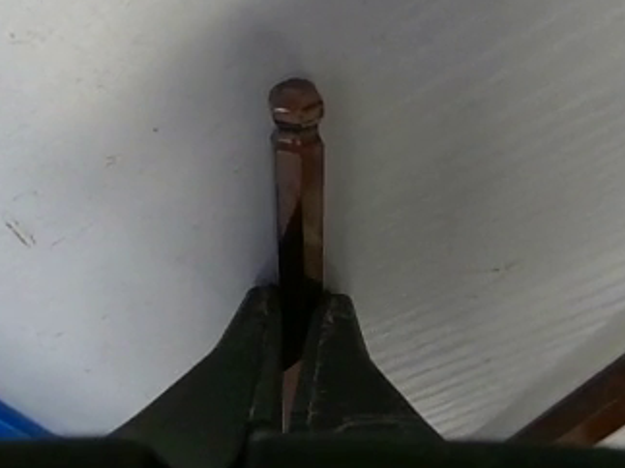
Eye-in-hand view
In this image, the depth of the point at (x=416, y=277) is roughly 14.5 cm.
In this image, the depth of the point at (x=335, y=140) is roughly 12.5 cm.
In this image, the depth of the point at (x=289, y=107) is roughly 11.7 cm.
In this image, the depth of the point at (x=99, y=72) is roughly 11.8 cm.
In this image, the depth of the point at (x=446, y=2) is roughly 10.9 cm.
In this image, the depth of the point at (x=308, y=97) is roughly 11.7 cm.
